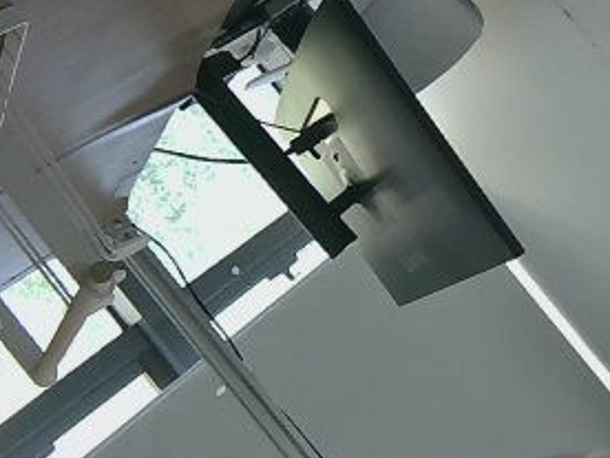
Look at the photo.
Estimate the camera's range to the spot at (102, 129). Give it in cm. Somewhere near 100.4 cm.
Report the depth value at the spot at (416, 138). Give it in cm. Around 100.2 cm.
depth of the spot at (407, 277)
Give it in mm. About 1281 mm from the camera.
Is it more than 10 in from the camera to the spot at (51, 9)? yep
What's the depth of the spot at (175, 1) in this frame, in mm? That's 817 mm.
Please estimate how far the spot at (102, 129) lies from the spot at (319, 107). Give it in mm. My estimate is 286 mm.
